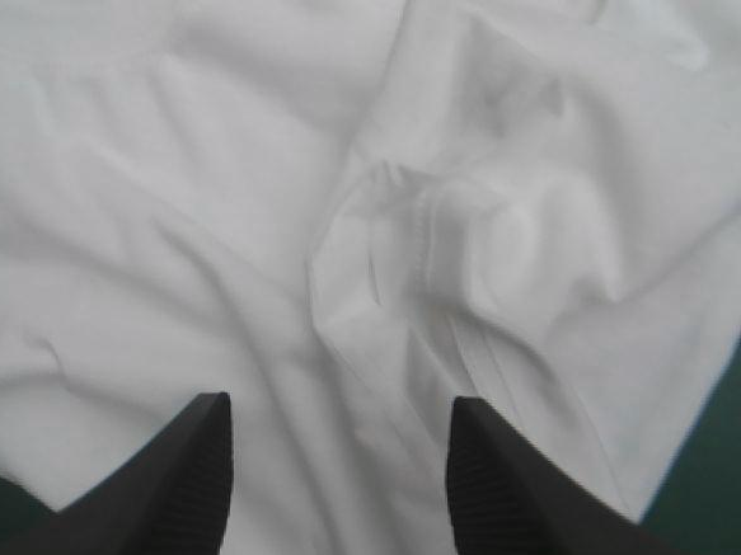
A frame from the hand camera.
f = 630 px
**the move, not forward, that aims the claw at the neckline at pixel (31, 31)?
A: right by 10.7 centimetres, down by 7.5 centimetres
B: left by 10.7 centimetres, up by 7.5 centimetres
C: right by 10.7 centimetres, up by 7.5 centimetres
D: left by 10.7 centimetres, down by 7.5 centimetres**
B: left by 10.7 centimetres, up by 7.5 centimetres

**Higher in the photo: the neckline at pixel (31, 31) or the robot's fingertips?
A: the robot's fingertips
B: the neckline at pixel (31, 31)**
B: the neckline at pixel (31, 31)

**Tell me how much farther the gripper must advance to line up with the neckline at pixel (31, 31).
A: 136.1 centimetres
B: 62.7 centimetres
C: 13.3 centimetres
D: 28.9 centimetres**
C: 13.3 centimetres

